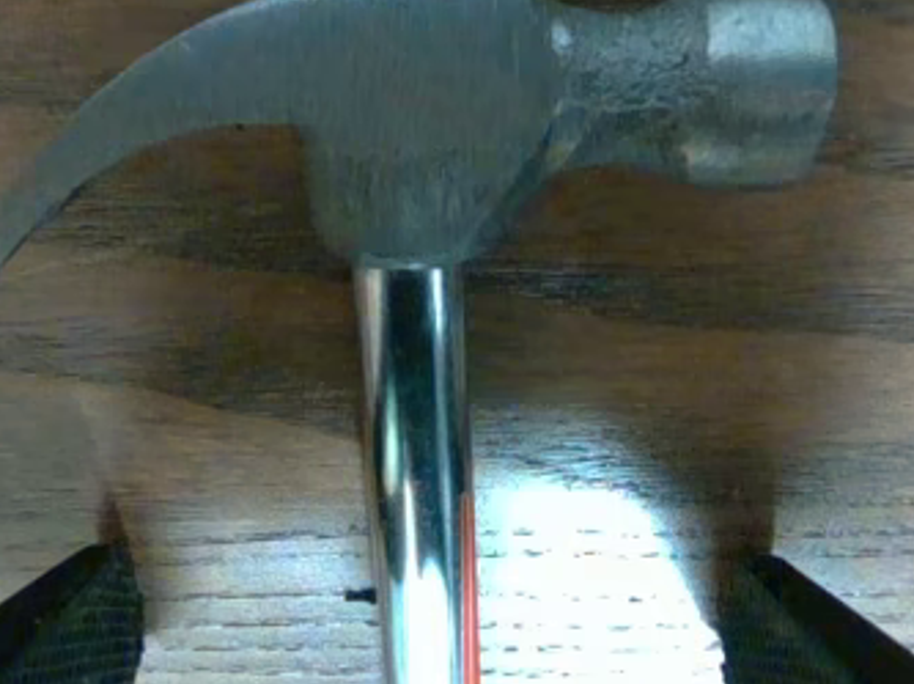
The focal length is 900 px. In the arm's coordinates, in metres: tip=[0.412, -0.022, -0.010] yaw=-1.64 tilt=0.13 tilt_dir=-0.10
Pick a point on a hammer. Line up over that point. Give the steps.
Hammer: pixel (459, 89)
Going straight down, the gripper lands at: (428, 599)
Offset right in the image ≈ 0.002 m
Offset up in the image ≈ 0.055 m
Image right, in the arm's axes = (cos(yaw), sin(yaw)) = (cos(-1.64), sin(-1.64)) = (-0.069, -0.998)
Image up, in the arm's axes = (-sin(yaw), cos(yaw)) = (0.998, -0.069)
Move = offset right × image right + offset up × image up = 0.002 × (-0.069, -0.998) + 0.055 × (0.998, -0.069) = (0.055, -0.006) m
Goal = tip + move = (0.412, -0.022) + (0.055, -0.006) = (0.467, -0.028) m
Distance to move = √(0.055² + (-0.006)²) = 0.055 m
Already lined up (within 0.02 m)? 0.055 ≥ 0.02, so no
